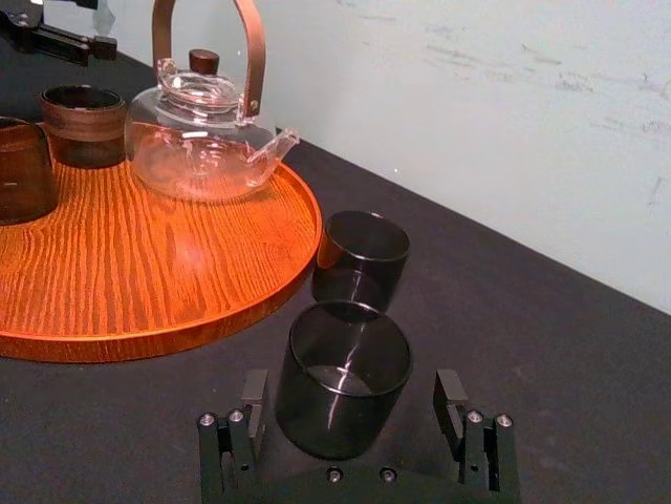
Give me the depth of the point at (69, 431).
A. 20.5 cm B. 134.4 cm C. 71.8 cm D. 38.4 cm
A
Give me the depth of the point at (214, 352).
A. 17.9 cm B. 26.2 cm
B
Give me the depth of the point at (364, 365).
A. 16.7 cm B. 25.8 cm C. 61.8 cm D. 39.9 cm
B
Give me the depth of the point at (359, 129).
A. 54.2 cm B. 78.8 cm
A
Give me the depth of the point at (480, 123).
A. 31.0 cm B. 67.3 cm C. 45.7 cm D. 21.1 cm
C
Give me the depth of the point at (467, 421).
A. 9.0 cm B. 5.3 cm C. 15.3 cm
C
